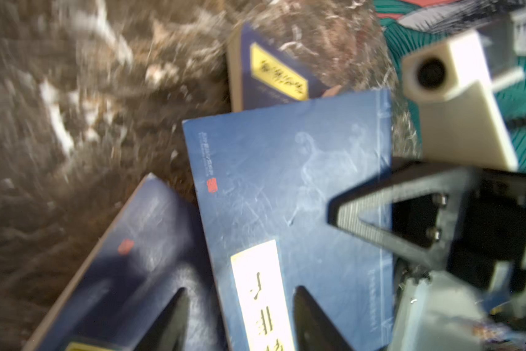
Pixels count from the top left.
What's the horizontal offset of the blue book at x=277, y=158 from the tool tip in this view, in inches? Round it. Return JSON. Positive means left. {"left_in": -1}
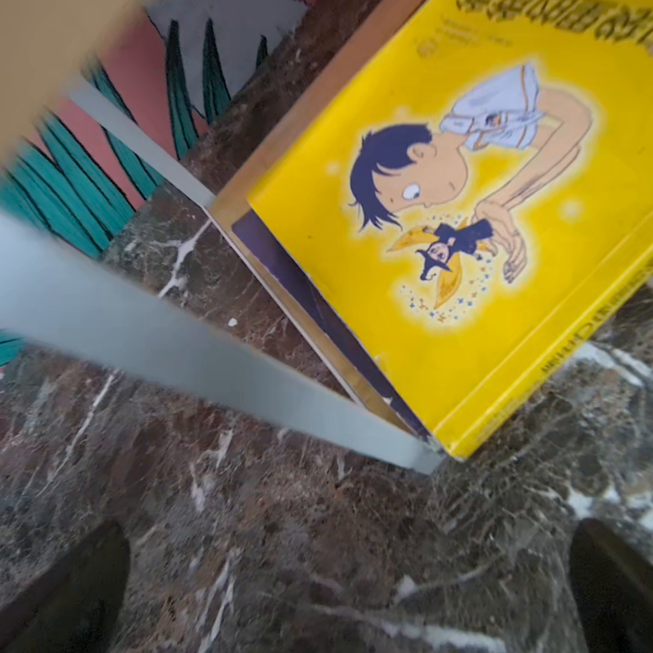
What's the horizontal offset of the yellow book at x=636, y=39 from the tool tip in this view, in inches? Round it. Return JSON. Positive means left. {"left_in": -4}
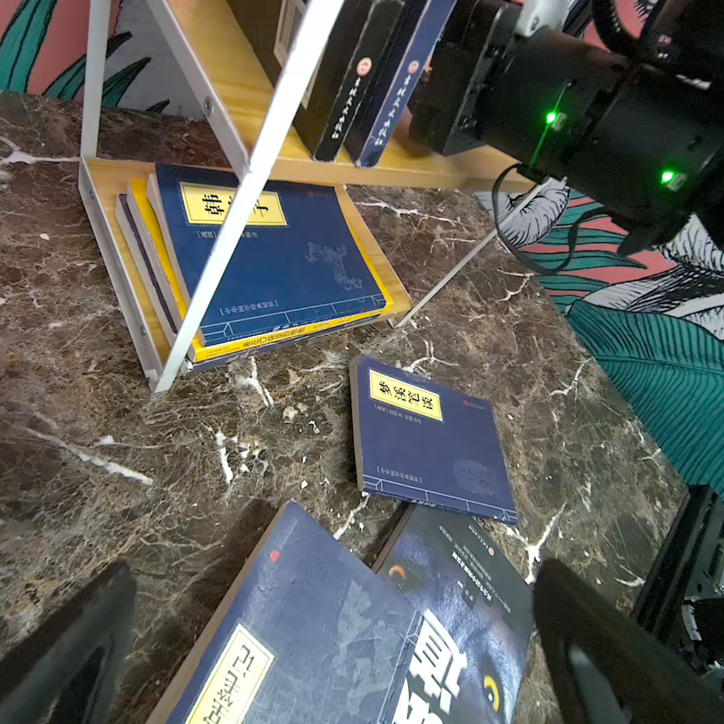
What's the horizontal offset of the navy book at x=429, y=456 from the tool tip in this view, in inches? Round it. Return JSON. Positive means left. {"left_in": -4}
